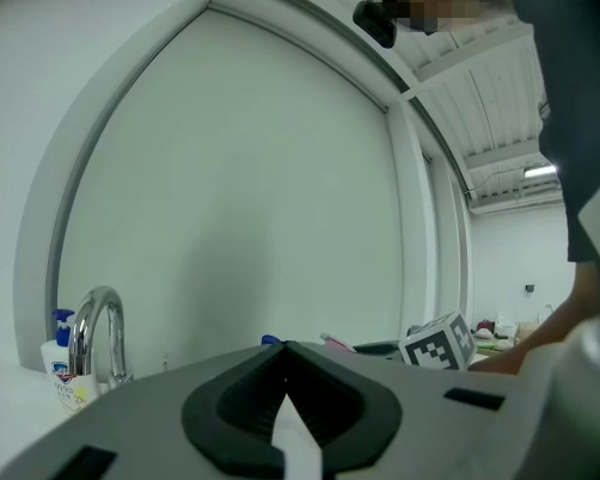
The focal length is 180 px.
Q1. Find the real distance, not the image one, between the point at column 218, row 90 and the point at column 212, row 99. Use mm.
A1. 63mm

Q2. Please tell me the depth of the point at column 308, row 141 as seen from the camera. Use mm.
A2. 726mm

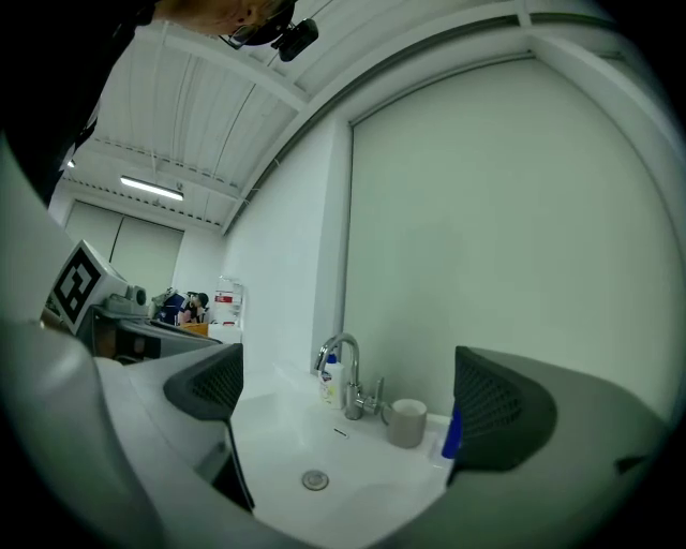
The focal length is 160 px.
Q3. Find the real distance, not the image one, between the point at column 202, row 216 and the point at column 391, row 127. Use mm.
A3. 4010mm

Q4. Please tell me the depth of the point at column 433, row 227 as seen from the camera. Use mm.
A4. 533mm

